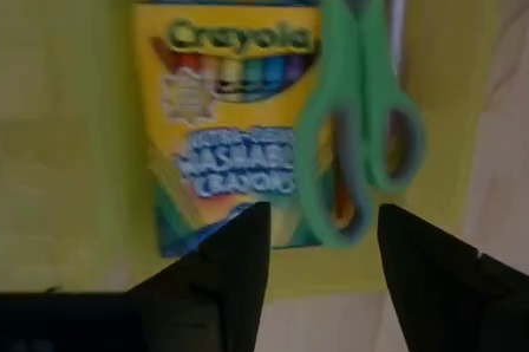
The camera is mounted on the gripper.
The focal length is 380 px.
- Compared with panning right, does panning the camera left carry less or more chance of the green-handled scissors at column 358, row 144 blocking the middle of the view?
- less
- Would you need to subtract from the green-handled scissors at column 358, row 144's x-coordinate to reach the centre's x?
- yes
